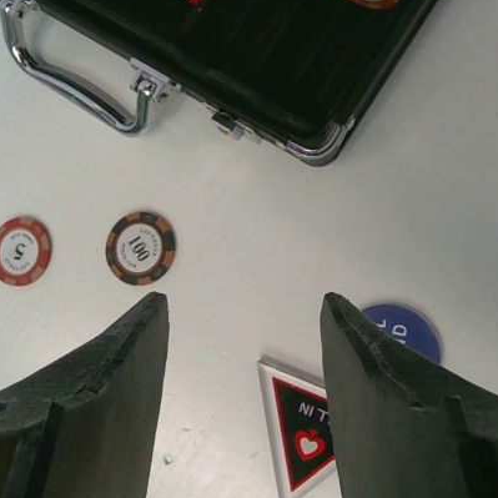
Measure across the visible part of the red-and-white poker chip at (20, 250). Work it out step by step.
Real size ≈ 3.9 cm
Opposite edges: (20, 217), (20, 285)
Apparent size = 285 - 217 = 68 px
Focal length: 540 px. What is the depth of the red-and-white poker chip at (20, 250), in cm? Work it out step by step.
Depth = focal length * real size / apparent size = 540 * 3.9 / 68 = 31.0 cm
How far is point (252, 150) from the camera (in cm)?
28.4
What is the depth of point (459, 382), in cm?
8.7
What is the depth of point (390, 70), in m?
0.250
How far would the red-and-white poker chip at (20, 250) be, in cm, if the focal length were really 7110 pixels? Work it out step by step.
Depth = focal length * real size / apparent size = 7110 * 3.9 / 68 = 407.8 cm
